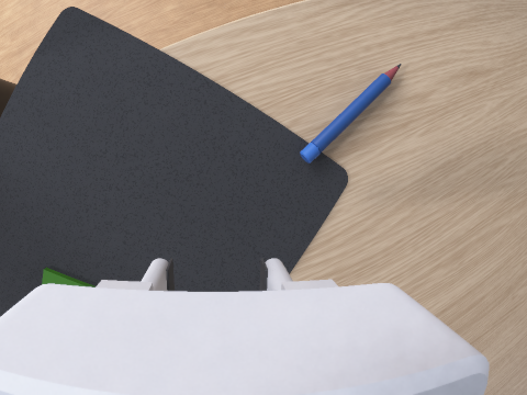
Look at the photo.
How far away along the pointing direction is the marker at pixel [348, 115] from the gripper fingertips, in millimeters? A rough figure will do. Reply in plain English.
About 88 mm, forward only.
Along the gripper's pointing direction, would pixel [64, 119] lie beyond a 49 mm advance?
yes
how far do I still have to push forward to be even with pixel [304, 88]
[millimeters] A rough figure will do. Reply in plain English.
102 mm forward.
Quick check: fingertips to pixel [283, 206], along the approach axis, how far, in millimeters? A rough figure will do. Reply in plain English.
99 mm from the fingertips.
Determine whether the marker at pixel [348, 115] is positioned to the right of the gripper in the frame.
yes
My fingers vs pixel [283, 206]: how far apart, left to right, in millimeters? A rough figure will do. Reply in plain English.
Just about 55 mm to the right.
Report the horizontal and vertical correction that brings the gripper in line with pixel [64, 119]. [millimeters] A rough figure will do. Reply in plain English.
Translate 129 mm to the left and 96 mm up.
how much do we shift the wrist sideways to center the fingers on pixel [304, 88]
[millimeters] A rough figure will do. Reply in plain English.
Probably 73 mm to the right.
